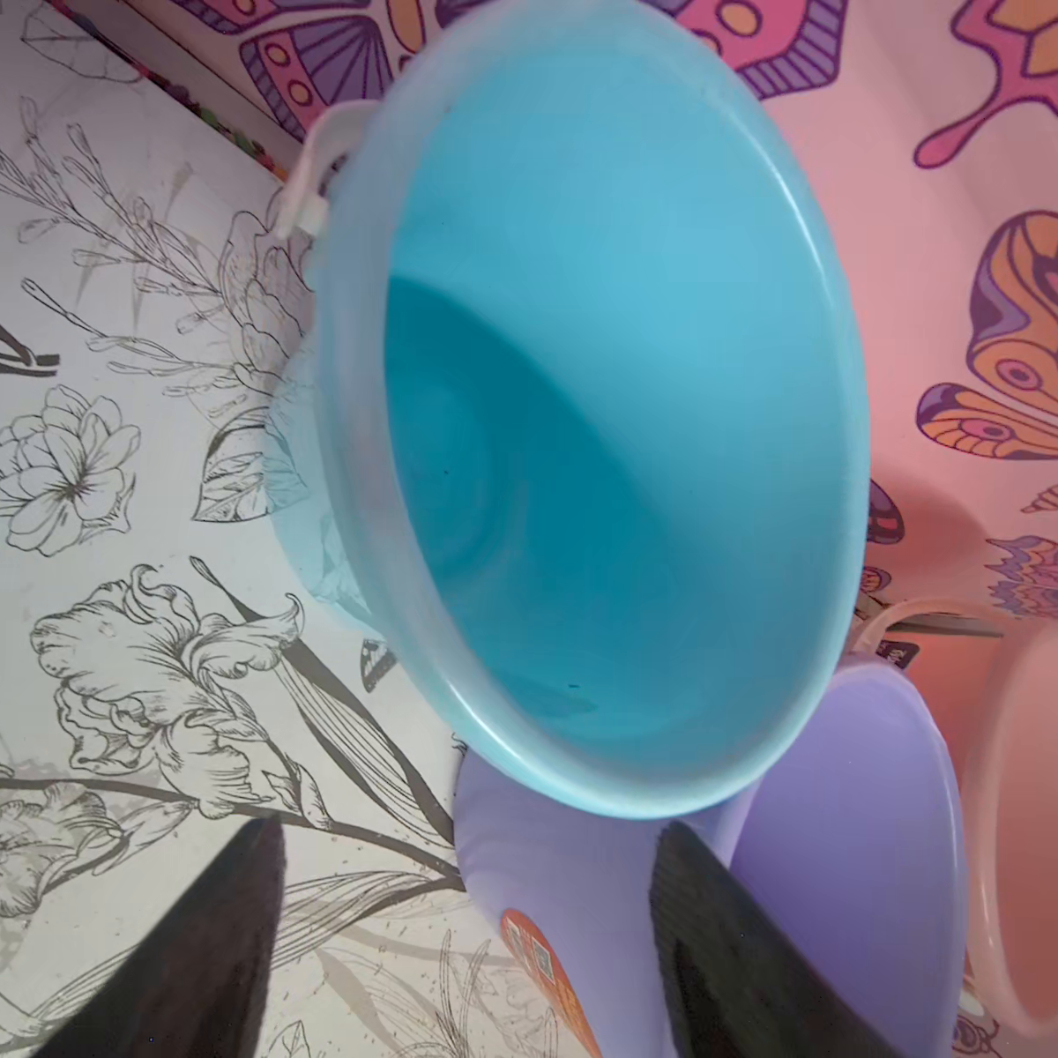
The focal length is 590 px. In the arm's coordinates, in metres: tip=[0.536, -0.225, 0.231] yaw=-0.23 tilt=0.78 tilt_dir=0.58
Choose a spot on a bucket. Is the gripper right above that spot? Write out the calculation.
Bucket: at (608, 218)
Spot straight below the gripper: (206, 663)
Offset right in the picture ≈ 0.095 m
Offset up in the picture ≈ 0.155 m
Picture right, in the arm's axes = (cos(yaw), sin(yaw)) = (cos(-0.23), sin(-0.23)) = (0.974, -0.228)
Picture up, in the arm's axes = (-sin(yaw), cos(yaw)) = (0.228, 0.974)
Move = offset right · picture right + offset up · picture up = 0.095 · (0.974, -0.228) + 0.155 · (0.228, 0.974) = (0.128, 0.129) m
New position = tip + move = (0.536, -0.225) + (0.128, 0.129) = (0.664, -0.096) m
Distance to move = √(0.128² + 0.129²) = 0.182 m
Lined up (within 0.02 m)? 0.182 ≥ 0.02, so no
